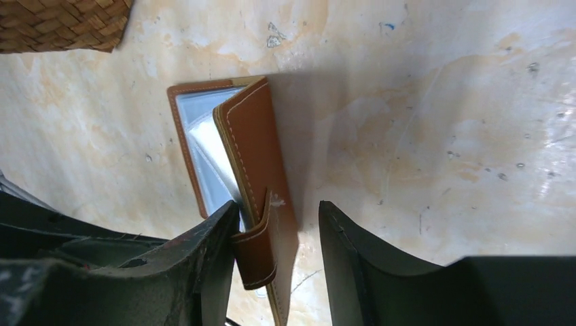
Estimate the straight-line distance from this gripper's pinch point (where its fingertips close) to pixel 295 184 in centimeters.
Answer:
3.4

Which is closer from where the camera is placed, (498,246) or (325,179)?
(498,246)

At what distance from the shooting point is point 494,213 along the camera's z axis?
127 millimetres

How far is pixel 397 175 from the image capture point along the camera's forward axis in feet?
0.47

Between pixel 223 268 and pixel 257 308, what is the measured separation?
0.18 metres

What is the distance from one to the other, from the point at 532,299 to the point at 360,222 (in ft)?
0.45

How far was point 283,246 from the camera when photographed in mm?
160

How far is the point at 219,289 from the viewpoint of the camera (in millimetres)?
102

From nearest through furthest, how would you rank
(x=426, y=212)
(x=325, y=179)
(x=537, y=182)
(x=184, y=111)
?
1. (x=537, y=182)
2. (x=426, y=212)
3. (x=325, y=179)
4. (x=184, y=111)

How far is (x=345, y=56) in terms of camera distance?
0.14 metres

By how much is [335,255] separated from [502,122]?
3.26 inches

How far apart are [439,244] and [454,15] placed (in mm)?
104

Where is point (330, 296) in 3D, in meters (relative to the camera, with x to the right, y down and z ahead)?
(0.017, 0.053, 0.118)

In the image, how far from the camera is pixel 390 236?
0.16 metres

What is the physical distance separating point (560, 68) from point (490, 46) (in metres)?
0.02

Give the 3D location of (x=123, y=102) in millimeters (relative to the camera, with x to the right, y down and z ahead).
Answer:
(-139, -53, 247)

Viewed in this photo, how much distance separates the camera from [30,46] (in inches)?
6.74

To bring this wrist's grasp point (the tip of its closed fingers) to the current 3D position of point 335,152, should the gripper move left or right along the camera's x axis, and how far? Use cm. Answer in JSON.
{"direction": "right", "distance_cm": 2.9}

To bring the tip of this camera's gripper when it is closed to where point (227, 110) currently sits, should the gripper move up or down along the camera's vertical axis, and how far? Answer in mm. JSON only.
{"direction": "up", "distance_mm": 42}

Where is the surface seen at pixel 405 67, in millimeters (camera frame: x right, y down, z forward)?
(49, -41, 124)

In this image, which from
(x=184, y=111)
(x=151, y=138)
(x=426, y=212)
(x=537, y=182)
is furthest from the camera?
(x=151, y=138)

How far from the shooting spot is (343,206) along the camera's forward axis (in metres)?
0.17

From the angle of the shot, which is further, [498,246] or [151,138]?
[151,138]

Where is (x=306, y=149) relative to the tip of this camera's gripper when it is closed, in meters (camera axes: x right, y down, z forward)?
(0.014, -0.029, 0.018)

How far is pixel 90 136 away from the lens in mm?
306

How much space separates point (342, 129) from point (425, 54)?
5.0cm
